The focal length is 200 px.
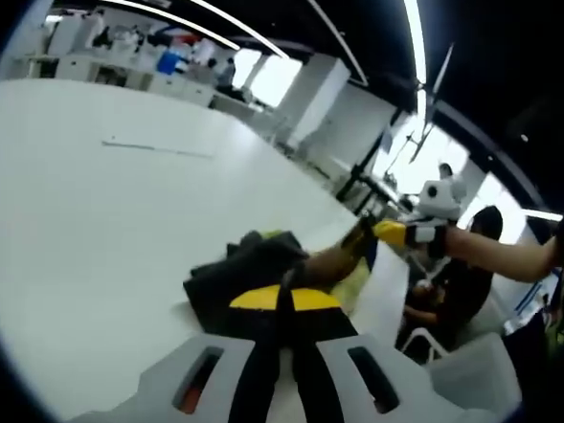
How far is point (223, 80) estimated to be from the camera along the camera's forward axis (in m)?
3.673

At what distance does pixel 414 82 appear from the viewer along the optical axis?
2607 millimetres

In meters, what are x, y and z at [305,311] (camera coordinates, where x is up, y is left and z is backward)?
(-0.048, -0.011, -0.089)

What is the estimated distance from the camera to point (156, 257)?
0.607ft

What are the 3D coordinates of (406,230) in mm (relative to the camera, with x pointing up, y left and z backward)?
(-28, -174, -247)

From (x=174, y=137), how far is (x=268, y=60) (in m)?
5.972

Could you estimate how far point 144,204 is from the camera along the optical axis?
9.09 inches

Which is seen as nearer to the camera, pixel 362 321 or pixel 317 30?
pixel 362 321

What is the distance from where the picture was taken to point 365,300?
0.321 m

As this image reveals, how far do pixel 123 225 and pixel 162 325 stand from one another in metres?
0.127

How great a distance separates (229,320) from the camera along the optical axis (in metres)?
0.080

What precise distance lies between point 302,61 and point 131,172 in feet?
18.036

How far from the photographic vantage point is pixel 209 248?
0.244 m

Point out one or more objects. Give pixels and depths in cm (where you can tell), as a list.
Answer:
- garment (240, 267): 19.9 cm
- white table (84, 224)

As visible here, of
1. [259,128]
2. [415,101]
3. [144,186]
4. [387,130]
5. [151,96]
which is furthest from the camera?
[415,101]

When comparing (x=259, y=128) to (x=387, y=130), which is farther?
(x=259, y=128)

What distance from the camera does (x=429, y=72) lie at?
1.863 metres

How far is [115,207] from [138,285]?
11.6 centimetres
